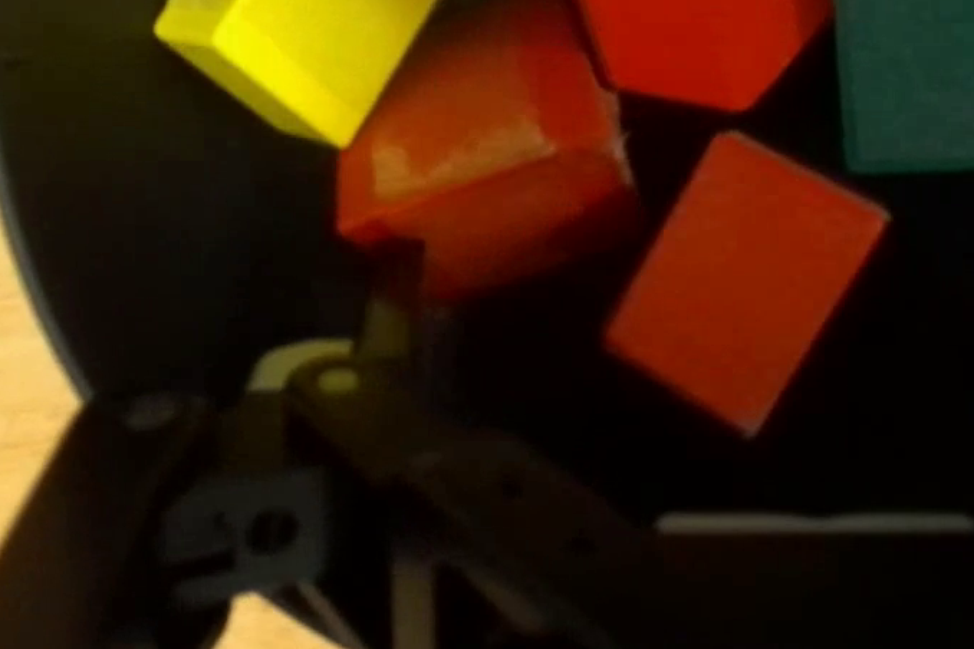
Judging by the image, how wide do you think the red block is?
0.026 meters
Report the longest visible dimension of the red block.
0.036 meters
Using depth, how far is the bowl near (73, 154) from the red block near (747, 282)?
0.089 meters
